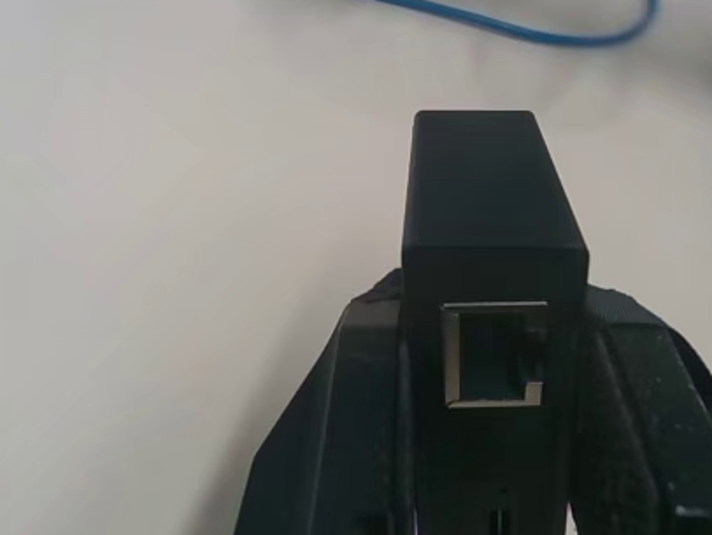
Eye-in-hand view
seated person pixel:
Not found
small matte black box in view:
Yes
